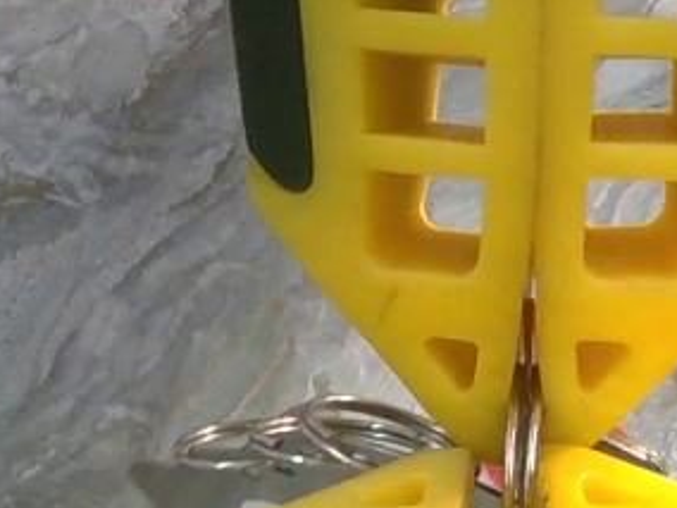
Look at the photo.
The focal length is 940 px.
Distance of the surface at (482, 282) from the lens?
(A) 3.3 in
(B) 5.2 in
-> (A)
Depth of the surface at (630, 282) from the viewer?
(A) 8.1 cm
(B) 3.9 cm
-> (A)
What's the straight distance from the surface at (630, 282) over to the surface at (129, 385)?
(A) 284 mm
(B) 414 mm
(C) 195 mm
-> (A)
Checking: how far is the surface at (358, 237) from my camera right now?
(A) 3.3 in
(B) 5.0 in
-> (A)
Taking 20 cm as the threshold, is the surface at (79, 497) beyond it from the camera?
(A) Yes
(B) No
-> (A)
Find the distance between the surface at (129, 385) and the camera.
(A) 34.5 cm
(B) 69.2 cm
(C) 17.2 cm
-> (A)
